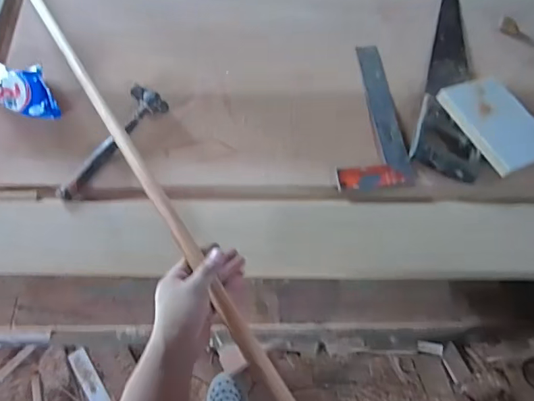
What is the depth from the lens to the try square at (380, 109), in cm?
77.2
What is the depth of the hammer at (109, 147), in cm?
75.0
